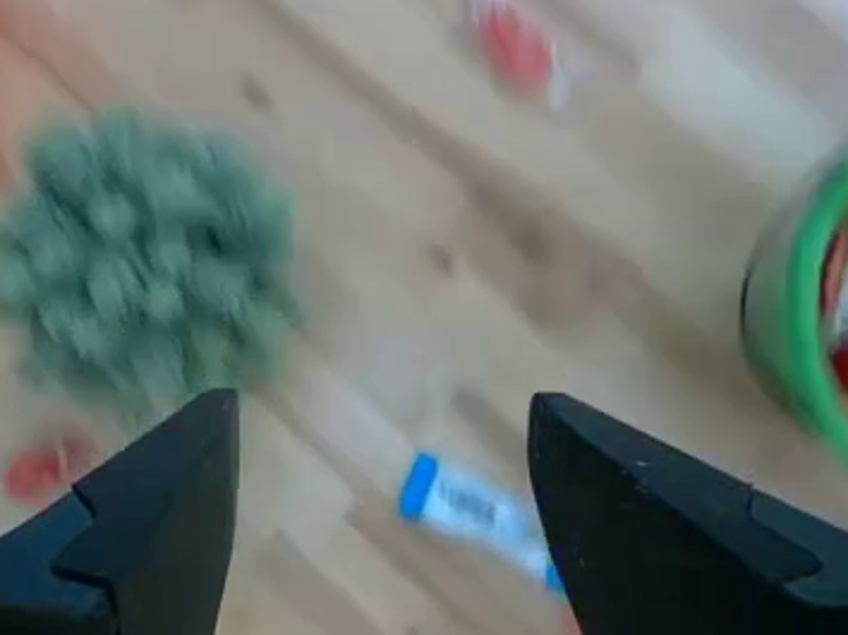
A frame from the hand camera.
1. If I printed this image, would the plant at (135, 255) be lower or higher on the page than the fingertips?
higher
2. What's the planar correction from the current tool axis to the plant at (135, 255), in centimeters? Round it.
9cm to the left, 4cm down
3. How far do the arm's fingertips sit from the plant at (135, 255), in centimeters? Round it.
23cm
